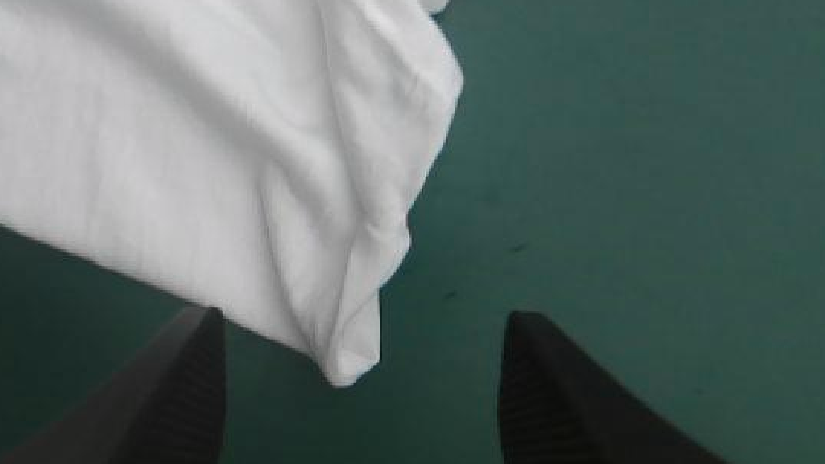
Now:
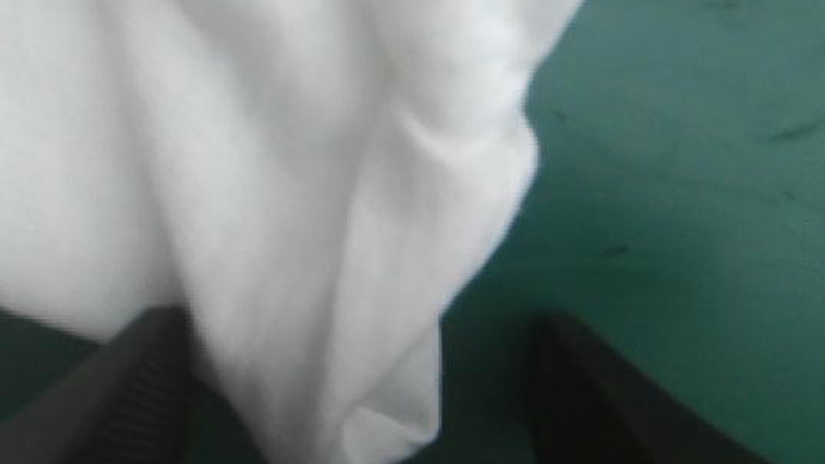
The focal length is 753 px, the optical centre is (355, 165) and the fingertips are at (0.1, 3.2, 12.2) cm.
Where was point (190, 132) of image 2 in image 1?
[290, 234]
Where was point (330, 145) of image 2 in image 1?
[340, 238]
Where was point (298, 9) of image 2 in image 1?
[331, 190]
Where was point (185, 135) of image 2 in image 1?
[288, 235]
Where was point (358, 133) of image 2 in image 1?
[353, 233]
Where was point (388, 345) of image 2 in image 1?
[358, 299]
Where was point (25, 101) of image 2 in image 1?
[222, 222]
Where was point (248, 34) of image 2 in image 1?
[314, 200]
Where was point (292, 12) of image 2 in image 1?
[329, 191]
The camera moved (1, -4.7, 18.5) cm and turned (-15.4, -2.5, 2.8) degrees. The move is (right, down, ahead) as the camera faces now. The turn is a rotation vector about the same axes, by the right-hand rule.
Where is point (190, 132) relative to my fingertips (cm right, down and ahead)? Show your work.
Match in image 1: (290, 234)
Lens distortion: small
With the camera's turn undone = (290, 234) rotated by (15.4, 2.5, -2.8) degrees = (321, 32)
Shift in x = 321 - 190 = 131 px
Pixels from centre = 321 - 355 = -34 px
Depth = (focal length * move right - pixels from centre * move ahead) / shift = (753 * 1 - (-34) * 18.5) / 131 = (753 - (-629)) / 131 = 1382 / 131 = 10.5 cm
Right of the camera = (x - centre x) * depth / focal length = (190 - 355) * 10.5 / 753 = -2.3 cm
Down from the camera = (y - centre y) * depth / focal length = (132 - 165) * 10.5 / 753 = -0.5 cm
Offset = (right, down, depth) - fingertips = (-2.3, -0.5, 10.5) - (0.1, 3.2, 12.2) = (-2.4, -3.7, -1.7) cm
Would the fingertips close on that exact spot? no
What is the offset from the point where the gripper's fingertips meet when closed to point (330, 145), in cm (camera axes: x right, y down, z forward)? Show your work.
Match in image 1: (340, 238)
Lens distortion: small
With the camera's turn undone = (340, 238) rotated by (15.4, 2.5, -2.8) degrees = (372, 34)
Shift in y = 34 - 145 = -111 px
Pixels from centre = 34 - 165 = -131 px
Depth = (focal length * move down - pixels from centre * move ahead) / shift = (753 * (-4.7) - (-131) * 18.5) / (-111) = (-3539.1 - (-2423.5)) / (-111) = -1115.6 / (-111) = 10.1 cm
Right of the camera = (x - centre x) * depth / focal length = (330 - 355) * 10.1 / 753 = -0.3 cm
Down from the camera = (y - centre y) * depth / focal length = (145 - 165) * 10.1 / 753 = -0.3 cm
Offset = (right, down, depth) - fingertips = (-0.3, -0.3, 10.1) - (0.1, 3.2, 12.2) = (-0.4, -3.5, -2.1) cm
Would the fingertips close on that exact spot? no
